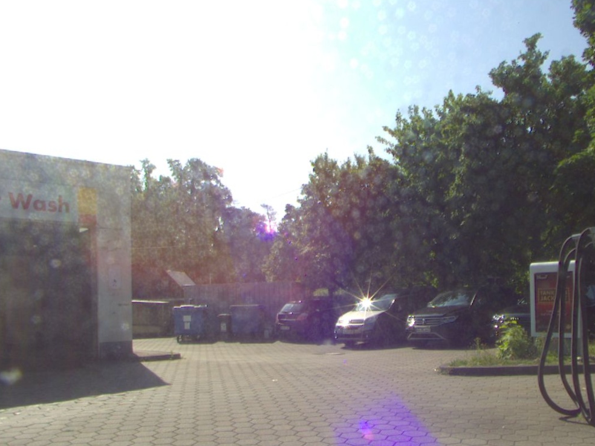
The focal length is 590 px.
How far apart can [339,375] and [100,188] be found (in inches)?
301

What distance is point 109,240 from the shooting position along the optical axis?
14382 millimetres

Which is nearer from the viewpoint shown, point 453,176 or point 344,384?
point 344,384

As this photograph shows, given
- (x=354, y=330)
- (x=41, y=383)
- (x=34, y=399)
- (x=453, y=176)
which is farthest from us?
(x=453, y=176)

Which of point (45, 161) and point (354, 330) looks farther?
point (354, 330)

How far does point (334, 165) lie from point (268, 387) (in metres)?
16.8

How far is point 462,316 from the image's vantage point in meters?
16.4

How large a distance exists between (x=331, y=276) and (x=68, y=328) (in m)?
11.3

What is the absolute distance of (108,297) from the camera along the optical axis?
46.5ft

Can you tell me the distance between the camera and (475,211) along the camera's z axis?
18179mm

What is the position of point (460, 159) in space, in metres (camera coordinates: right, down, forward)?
(5.32, -1.95, 19.57)

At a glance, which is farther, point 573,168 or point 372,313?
point 372,313

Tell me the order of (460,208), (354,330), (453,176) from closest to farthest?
(354,330) < (460,208) < (453,176)

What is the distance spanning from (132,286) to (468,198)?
10882 millimetres

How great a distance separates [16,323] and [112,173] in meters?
9.98

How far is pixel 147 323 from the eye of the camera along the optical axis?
27.3 metres

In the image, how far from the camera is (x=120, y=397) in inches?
334

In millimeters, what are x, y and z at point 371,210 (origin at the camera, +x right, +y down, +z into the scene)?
(3205, -499, 25705)

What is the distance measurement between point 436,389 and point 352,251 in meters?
15.4

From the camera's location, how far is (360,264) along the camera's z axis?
75.5 feet

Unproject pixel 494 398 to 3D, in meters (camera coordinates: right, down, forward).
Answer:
(2.60, 2.22, 7.58)

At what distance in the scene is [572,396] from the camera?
6666 mm

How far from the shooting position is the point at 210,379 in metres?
9.98
